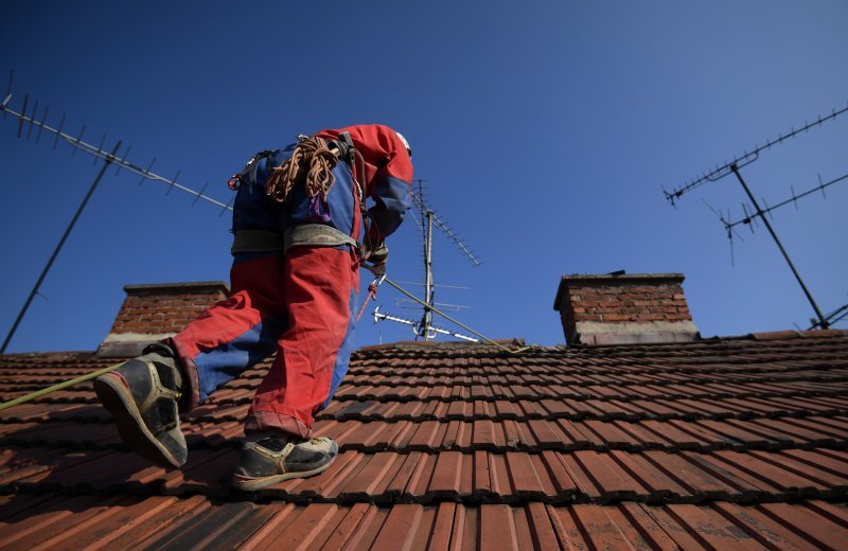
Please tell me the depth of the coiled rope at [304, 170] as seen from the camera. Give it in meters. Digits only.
1.55
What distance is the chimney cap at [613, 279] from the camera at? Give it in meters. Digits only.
3.60
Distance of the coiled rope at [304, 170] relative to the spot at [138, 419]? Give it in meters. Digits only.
0.87
